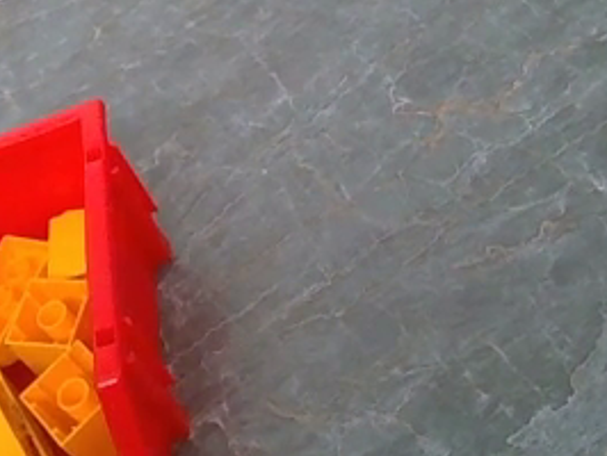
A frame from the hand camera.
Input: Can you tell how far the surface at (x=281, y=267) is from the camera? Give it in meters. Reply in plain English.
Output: In camera coordinates, the surface at (x=281, y=267) has a depth of 0.40 meters.
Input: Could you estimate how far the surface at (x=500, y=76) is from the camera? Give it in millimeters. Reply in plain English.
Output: The depth of the surface at (x=500, y=76) is 429 millimeters.
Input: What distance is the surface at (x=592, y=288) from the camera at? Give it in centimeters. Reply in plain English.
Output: The estimated depth of the surface at (x=592, y=288) from the camera is 35 centimeters.
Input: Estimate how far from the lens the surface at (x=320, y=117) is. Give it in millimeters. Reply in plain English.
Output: The distance between the lens and the surface at (x=320, y=117) is 445 millimeters.
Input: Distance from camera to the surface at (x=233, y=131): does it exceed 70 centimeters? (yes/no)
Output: No
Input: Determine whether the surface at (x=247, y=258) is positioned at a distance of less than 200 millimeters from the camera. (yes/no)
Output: No
